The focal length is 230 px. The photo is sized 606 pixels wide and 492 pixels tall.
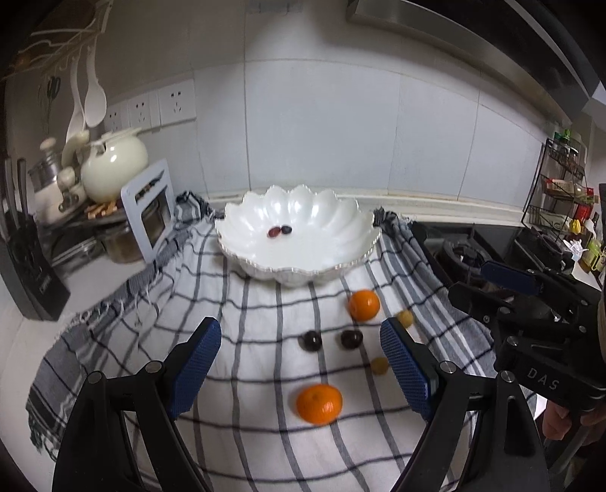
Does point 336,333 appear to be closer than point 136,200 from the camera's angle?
Yes

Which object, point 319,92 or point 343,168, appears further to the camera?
point 343,168

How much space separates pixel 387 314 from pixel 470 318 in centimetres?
13.1

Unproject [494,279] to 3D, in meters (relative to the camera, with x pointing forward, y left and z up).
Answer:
(0.145, -0.164, -0.019)

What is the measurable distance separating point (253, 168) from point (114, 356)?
0.457 meters

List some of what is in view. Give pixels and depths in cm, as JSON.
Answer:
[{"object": "pale grape", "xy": [380, 366], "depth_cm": 24.2}, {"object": "checked cloth", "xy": [242, 435], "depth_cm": 18.5}, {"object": "white scalloped bowl", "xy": [352, 223], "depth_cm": 45.6}]

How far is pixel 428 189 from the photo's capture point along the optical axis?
55.3 centimetres

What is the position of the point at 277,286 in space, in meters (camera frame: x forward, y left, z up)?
(0.363, 0.036, -0.046)

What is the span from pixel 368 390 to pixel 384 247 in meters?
0.273

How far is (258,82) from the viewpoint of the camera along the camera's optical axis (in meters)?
0.368

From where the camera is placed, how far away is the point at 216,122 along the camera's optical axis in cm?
41.1

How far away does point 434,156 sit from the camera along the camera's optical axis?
0.491 meters

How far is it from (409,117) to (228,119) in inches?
16.05

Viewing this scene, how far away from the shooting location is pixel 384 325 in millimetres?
110

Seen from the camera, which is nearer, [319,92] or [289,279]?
[289,279]

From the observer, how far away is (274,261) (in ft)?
1.317

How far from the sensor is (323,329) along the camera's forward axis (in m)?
0.302

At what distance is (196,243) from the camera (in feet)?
1.461
